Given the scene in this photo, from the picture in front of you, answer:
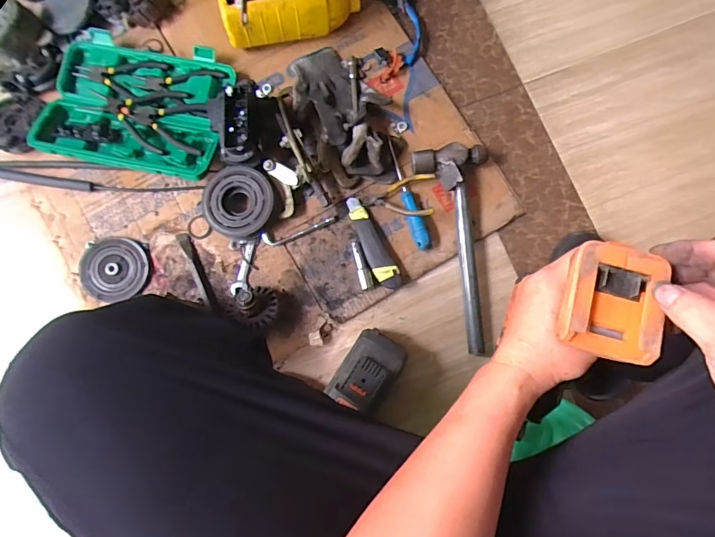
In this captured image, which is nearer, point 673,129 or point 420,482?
point 420,482

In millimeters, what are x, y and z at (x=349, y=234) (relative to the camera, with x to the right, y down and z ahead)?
(-14, -55, 707)

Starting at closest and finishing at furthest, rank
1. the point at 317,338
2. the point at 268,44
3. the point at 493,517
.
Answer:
the point at 493,517 < the point at 317,338 < the point at 268,44

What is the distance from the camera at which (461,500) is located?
28.4 centimetres

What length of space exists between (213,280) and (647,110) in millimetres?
784

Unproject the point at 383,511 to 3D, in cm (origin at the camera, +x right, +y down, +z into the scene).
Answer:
(1.8, 16.4, 29.4)

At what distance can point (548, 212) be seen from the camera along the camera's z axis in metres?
0.718

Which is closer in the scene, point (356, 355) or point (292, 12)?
point (356, 355)

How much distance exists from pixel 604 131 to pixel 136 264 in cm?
81.4

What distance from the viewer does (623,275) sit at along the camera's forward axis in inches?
12.14

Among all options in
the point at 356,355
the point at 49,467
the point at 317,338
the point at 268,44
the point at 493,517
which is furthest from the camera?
the point at 268,44

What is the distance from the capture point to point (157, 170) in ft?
2.334

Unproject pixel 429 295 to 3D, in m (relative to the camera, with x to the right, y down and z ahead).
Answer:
(0.115, 0.044, 0.699)

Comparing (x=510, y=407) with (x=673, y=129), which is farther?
(x=673, y=129)

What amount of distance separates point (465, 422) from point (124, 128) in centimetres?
73.4

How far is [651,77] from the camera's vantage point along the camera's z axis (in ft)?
2.487

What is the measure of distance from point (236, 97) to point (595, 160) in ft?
1.945

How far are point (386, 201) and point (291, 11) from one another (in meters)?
0.337

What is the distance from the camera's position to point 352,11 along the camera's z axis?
73.5 cm

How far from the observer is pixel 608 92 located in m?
0.754

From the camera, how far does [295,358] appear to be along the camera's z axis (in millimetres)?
673

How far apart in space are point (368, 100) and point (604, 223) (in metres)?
0.435

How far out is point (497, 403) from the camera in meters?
0.318
